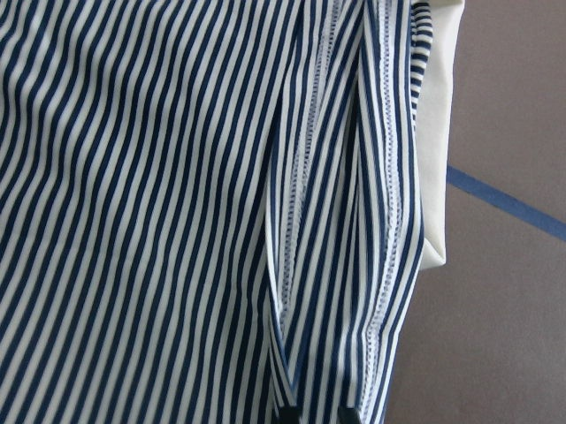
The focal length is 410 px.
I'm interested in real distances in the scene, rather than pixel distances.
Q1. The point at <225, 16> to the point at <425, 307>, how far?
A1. Somewhere around 182 mm.

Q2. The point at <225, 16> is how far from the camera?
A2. Approximately 210 mm.

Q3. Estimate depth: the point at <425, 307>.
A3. Depth: 209 mm.

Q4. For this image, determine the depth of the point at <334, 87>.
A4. It's 204 mm away.

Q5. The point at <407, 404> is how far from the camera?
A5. It's 197 mm away.

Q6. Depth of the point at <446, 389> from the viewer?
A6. 201 mm, roughly.

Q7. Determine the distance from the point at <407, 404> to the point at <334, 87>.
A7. I'd say 158 mm.

